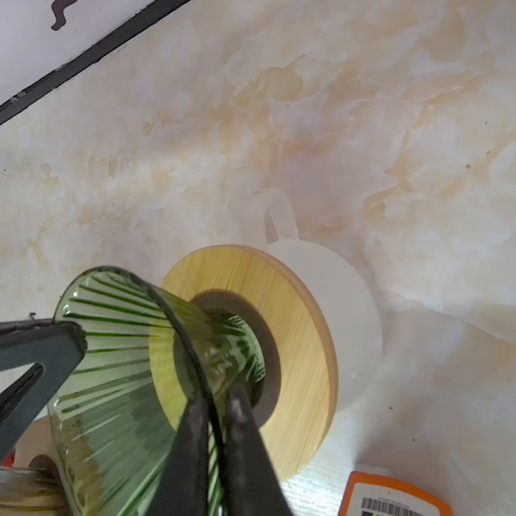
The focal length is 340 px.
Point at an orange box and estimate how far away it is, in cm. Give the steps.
Location: (384, 505)
Opposite edges: (342, 502), (444, 502)
Apparent span = 444 - 342 = 102 px
Real span ~ 5.4 cm
Depth = focal length * real span / apparent span = 340 * 5.4 / 102 = 18.0 cm
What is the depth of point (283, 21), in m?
0.256
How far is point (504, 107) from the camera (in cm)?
18.0
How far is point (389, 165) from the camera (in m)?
0.211
